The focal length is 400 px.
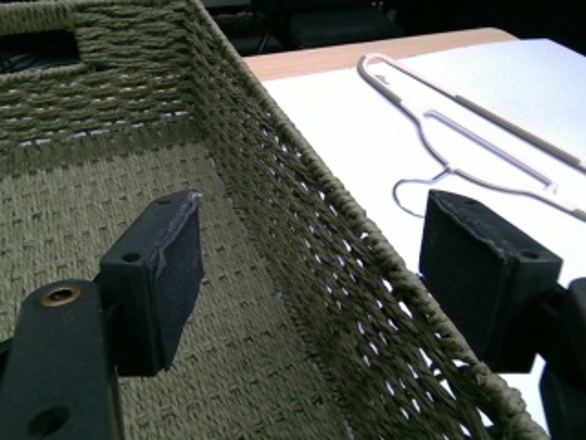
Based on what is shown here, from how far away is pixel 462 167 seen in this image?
39.2cm

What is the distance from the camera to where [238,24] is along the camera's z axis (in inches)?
59.22

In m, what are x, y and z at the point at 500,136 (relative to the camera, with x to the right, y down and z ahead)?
(0.229, -0.092, 0.440)

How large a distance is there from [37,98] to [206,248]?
18.8 centimetres

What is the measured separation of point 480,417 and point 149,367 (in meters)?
0.105

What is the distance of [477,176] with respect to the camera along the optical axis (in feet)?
1.263

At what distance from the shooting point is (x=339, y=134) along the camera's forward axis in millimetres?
411

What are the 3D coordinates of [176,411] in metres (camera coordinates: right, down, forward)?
(-0.062, 0.102, 0.210)

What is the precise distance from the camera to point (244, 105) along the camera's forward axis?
24.9cm

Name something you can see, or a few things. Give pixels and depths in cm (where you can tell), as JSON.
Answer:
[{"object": "green woven basket", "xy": [330, 239], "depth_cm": 18.6}, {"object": "cream clothes hanger", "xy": [486, 138]}]

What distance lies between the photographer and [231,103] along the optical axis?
10.68 inches

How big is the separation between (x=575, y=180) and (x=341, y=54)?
0.358m

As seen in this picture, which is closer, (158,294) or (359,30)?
(158,294)

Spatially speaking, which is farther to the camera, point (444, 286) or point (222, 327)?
point (222, 327)

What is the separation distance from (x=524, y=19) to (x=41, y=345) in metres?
1.163

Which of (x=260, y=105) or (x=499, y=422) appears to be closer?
(x=499, y=422)

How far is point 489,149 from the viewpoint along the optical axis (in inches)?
16.56

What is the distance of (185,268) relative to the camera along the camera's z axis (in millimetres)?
93
